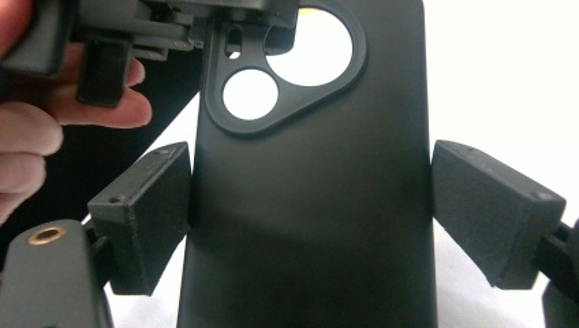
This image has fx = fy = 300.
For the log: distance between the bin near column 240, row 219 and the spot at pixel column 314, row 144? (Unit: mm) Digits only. not in view
